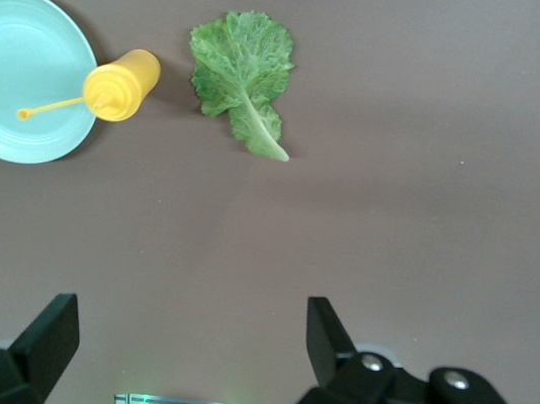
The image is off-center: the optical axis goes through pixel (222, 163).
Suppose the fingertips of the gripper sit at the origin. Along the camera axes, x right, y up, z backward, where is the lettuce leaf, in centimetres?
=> (3.2, 18.2, -25.9)
